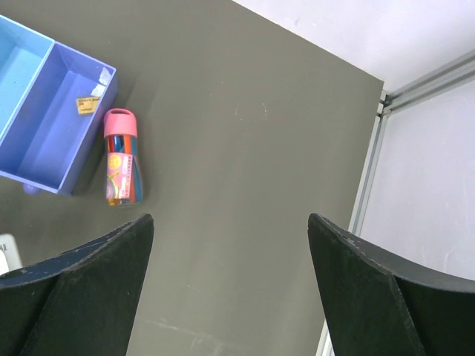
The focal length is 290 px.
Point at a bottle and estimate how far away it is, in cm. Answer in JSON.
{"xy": [124, 179], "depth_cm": 37.2}
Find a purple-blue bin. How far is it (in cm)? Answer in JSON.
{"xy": [47, 140], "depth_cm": 38.9}
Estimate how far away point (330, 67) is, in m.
0.530
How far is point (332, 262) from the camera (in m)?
0.113
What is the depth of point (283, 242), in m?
0.468
